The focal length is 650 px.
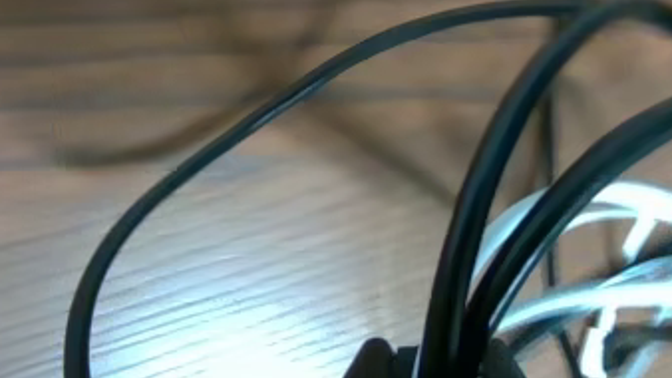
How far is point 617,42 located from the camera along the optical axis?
0.710 feet

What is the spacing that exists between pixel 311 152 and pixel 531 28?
85 mm

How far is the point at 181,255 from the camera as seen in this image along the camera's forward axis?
0.189m

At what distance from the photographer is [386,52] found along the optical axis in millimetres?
196

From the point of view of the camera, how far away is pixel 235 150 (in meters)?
0.189

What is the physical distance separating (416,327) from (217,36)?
10.8 cm

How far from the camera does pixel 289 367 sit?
7.91 inches

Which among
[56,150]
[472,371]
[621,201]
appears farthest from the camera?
[621,201]

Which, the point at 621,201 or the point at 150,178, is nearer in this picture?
the point at 150,178

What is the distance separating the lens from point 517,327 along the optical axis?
0.214 meters

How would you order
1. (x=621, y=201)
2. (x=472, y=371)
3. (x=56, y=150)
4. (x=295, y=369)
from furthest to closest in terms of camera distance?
(x=621, y=201) → (x=295, y=369) → (x=56, y=150) → (x=472, y=371)

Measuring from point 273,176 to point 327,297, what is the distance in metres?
0.041

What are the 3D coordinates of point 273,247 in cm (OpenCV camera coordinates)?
(-1.7, 1.7, 19.5)

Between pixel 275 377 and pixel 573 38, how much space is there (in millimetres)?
143

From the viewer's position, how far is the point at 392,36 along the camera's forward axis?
19.6cm

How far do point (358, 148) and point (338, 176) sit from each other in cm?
1.0

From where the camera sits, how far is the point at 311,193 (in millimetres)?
196

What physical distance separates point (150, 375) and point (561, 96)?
0.154 meters

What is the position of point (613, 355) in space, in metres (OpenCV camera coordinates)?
(0.102, 0.062, 0.230)

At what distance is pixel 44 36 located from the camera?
174 millimetres

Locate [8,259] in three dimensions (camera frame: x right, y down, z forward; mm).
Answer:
(-81, 17, 178)

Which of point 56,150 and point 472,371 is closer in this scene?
point 472,371
